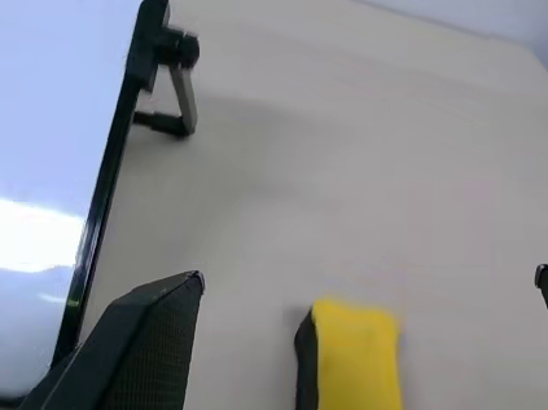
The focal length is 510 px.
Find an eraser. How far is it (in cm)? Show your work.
Pixel: (354, 393)
Edges: (295, 393), (401, 401)
Size in pixels = sqrt((401 - 295)^2 + (401 - 393)^2) = 106 px
Physical size ≈ 3.8 cm
Distance from the camera = focal length * physical size / size in pixels = 510 * 3.8 / 106 = 18.3 cm
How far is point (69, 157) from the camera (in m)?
0.167
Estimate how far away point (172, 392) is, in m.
0.086
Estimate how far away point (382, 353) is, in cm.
19.2
